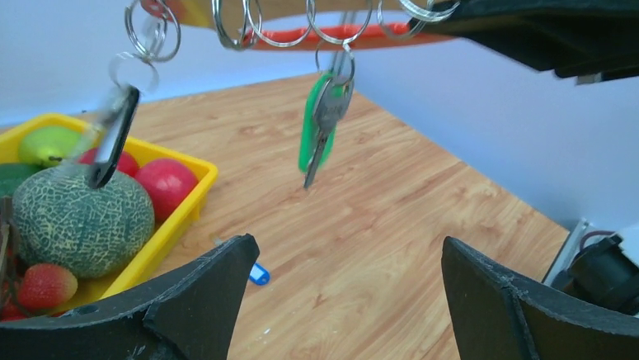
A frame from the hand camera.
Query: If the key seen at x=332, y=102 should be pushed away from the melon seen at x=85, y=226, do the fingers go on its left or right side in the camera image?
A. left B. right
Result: A.
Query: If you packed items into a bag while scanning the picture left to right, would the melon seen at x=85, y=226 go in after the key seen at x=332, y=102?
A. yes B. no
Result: B.
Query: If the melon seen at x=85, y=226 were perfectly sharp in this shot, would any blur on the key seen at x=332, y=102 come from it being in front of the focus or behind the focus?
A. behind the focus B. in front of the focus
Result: B.
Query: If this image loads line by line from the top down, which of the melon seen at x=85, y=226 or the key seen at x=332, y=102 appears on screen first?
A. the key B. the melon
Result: A.
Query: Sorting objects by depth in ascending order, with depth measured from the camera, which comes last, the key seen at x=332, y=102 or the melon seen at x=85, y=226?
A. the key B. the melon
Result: B.
